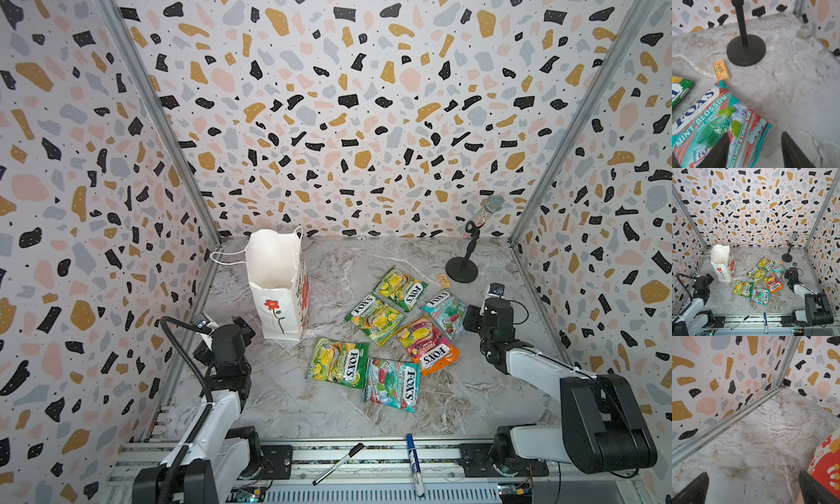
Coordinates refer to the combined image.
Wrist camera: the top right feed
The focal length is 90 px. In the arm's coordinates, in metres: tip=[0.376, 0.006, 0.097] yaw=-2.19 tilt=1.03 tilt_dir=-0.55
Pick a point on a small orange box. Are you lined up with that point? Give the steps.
Small orange box: pixel (722, 71)
Going straight down, the gripper lands at: (758, 140)
Gap right in the picture ≈ -0.086 m
Gap up in the picture ≈ 0.140 m
Picture right, in the arm's axes = (cos(yaw), sin(yaw)) = (cos(-2.19), sin(-2.19)) = (-0.580, -0.814)
Picture up, in the arm's axes = (-sin(yaw), cos(yaw)) = (0.814, -0.580)
Move = gap right × picture right + gap up × picture up = -0.086 × (-0.580, -0.814) + 0.140 × (0.814, -0.580) = (0.164, -0.011) m
Target = tip + move = (0.376, 0.006) + (0.164, -0.011) = (0.540, -0.005) m
Distance to move = √(0.164² + (-0.011)²) = 0.164 m
Lined up (within 0.02 m)? 0.164 ≥ 0.02, so no
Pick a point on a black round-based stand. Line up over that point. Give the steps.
Black round-based stand: pixel (745, 49)
Going straight down, the gripper lands at: (758, 140)
Gap right in the picture ≈ -0.029 m
Gap up in the picture ≈ 0.201 m
Picture right, in the arm's axes = (cos(yaw), sin(yaw)) = (cos(-2.19), sin(-2.19)) = (-0.580, -0.814)
Picture up, in the arm's axes = (-sin(yaw), cos(yaw)) = (0.814, -0.580)
Move = gap right × picture right + gap up × picture up = -0.029 × (-0.580, -0.814) + 0.201 × (0.814, -0.580) = (0.180, -0.093) m
Target = tip + move = (0.376, 0.006) + (0.180, -0.093) = (0.556, -0.087) m
Distance to move = √(0.180² + (-0.093)²) = 0.203 m
Lined up before moving (within 0.02 m)? 0.203 ≥ 0.02, so no
